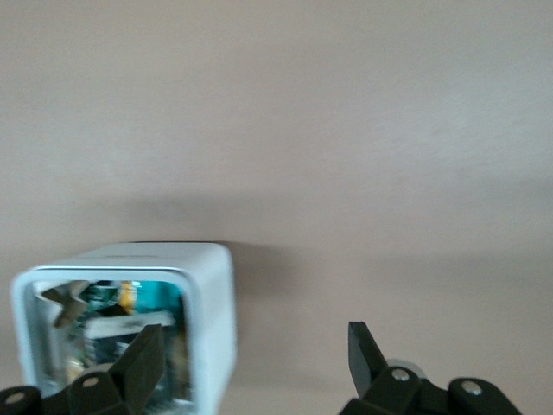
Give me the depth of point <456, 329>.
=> Approximately 13.4 inches.
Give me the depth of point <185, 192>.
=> Approximately 14.1 inches.
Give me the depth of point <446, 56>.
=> Approximately 12.4 inches.
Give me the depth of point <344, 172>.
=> Approximately 13.3 inches.
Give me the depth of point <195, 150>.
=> Approximately 13.8 inches.
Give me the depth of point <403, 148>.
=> Approximately 12.9 inches.
